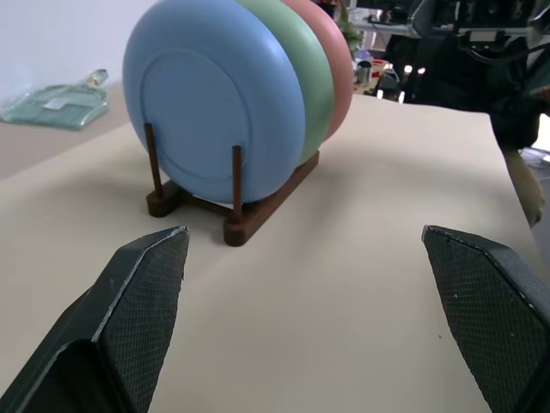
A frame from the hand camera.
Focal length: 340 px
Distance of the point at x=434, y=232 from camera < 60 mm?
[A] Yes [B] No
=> B
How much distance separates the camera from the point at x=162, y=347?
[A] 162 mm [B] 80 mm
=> B
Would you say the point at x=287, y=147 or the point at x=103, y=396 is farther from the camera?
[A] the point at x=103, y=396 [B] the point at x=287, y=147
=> B
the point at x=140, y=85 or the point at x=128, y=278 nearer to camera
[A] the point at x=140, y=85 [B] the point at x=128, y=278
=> B
